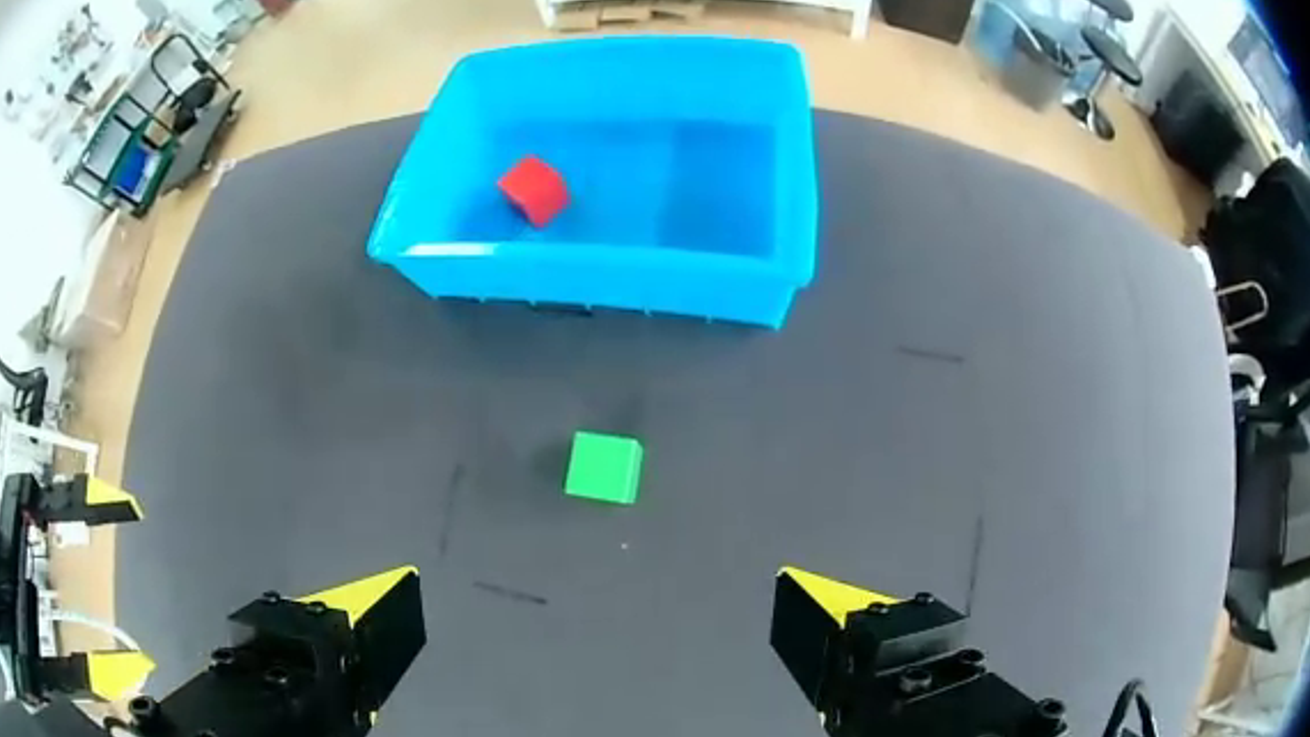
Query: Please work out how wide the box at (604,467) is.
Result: My estimate is 36 millimetres.
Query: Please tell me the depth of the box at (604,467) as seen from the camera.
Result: It's 226 millimetres away.
